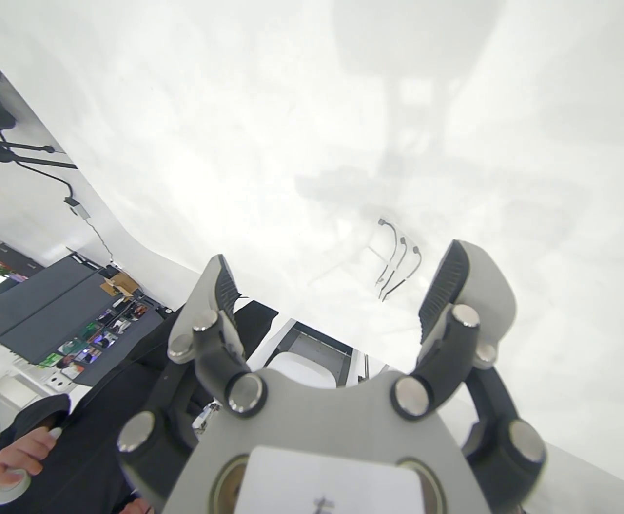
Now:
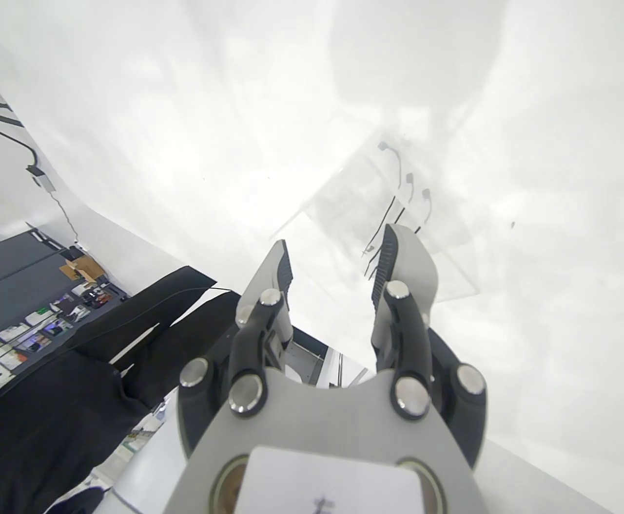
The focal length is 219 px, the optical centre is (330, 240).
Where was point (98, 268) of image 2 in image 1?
[133, 283]
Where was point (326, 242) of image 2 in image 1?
[346, 276]
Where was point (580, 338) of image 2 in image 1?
[547, 341]
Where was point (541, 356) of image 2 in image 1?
[523, 354]
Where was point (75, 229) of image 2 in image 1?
[110, 250]
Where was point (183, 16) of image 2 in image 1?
[236, 145]
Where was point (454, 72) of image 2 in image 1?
[422, 186]
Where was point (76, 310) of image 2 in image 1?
[118, 323]
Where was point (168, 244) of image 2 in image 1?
hidden
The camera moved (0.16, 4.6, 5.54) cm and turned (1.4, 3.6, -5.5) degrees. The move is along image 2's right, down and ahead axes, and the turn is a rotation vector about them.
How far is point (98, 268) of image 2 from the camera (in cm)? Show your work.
Match in image 1: (133, 283)
Lens distortion: small
Corrected for the turn = (133, 283) rotated by (-1.4, -3.6, 5.5) degrees = (102, 270)
Parallax in x = 102 − 98 = 4 px, too small to triangulate
Estimated depth ≈ 372.7 cm
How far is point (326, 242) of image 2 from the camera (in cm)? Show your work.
Match in image 1: (346, 276)
Lens distortion: small
Corrected for the turn = (346, 276) rotated by (-1.4, -3.6, 5.5) degrees = (328, 282)
Parallax in y = 282 − 242 = 40 px
Pixels from centre = 282 − 240 = 42 px
Depth = (focal length × move down − pixels from centre × move ahead) / parallax = (219 × 4.6 − 42 × 5.54) / 40 = (1007.4 − 232.68) / 40 = 774.72 / 40 = 19.4 cm
